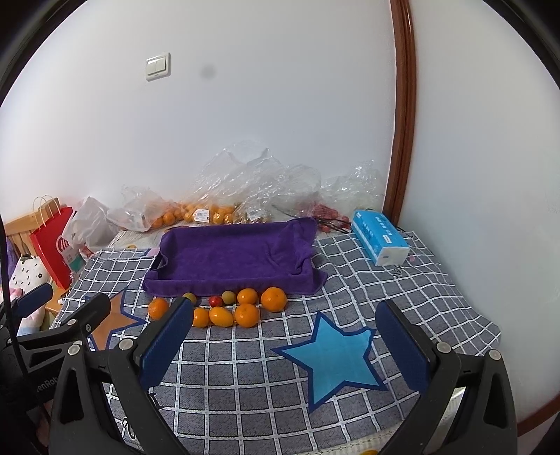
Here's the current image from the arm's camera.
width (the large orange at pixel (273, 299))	4.3 centimeters.
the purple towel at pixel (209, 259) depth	47.3 centimeters.
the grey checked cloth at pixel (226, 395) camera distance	22.7 centimeters.
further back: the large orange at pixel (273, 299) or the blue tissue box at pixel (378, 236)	The blue tissue box.
